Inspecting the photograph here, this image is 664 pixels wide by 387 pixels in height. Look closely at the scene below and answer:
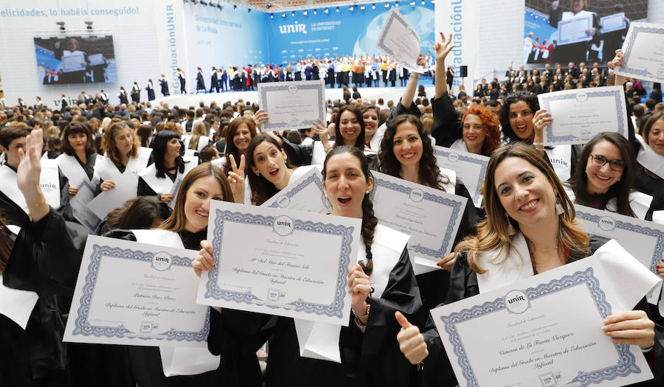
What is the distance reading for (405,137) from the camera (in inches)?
133

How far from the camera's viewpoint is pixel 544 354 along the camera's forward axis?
1.65 m

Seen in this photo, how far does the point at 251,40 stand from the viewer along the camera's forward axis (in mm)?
34500

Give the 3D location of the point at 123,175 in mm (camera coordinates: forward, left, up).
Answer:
(5160, 2106, 179)

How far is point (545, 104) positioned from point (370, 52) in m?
29.9

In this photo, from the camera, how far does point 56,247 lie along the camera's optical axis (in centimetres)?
224

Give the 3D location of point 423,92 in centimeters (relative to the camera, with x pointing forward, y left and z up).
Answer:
(1410, -252, 279)

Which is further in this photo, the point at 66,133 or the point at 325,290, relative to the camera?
the point at 66,133

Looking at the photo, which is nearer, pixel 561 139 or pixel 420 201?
pixel 420 201

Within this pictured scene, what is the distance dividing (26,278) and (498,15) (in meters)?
24.2

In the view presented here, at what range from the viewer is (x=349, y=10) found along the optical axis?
32688mm

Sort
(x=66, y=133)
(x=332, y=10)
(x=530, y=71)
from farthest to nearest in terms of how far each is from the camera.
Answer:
(x=332, y=10), (x=530, y=71), (x=66, y=133)

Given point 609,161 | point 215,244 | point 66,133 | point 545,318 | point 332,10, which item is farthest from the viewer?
point 332,10

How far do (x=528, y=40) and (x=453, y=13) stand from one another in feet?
12.3

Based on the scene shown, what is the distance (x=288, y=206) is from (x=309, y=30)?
1301 inches

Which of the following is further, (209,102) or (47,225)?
(209,102)

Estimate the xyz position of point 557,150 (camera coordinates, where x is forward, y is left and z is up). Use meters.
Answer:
(4.24, -1.87, 0.36)

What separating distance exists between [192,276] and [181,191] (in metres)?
0.58

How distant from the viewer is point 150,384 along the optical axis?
2.38 metres

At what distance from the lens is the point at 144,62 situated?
30.1 metres

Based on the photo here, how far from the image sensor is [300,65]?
29.8 meters

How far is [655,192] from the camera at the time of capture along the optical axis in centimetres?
359

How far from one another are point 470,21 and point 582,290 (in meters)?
23.3
